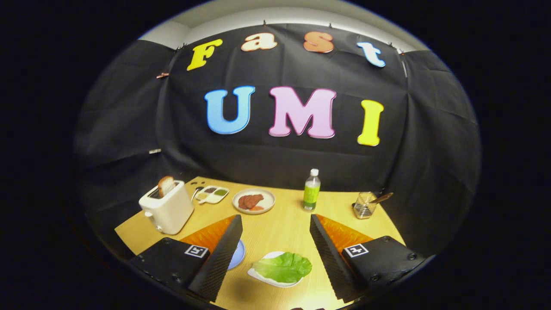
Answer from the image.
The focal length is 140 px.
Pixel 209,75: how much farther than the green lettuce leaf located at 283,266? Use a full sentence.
With the green lettuce leaf located at 283,266 set to zero depth, pixel 209,75 sits at 39.8 cm.
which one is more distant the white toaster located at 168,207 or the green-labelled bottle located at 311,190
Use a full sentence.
Comparing the white toaster located at 168,207 with the green-labelled bottle located at 311,190, the object at greater depth is the green-labelled bottle.
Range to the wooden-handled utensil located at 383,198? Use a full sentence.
The camera sees the wooden-handled utensil located at 383,198 at a depth of 44.5 cm.
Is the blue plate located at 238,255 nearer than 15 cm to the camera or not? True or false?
False.
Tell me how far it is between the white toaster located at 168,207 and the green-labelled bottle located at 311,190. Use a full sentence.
Measured point to point, the white toaster located at 168,207 and the green-labelled bottle located at 311,190 are 53.6 cm apart.
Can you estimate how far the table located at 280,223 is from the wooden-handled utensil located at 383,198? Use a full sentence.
The real-world distance between the wooden-handled utensil located at 383,198 and the table located at 280,223 is approximately 44.0 cm.
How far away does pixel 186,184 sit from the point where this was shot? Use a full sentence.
The distance between the camera and pixel 186,184 comes out to 79.2 cm.
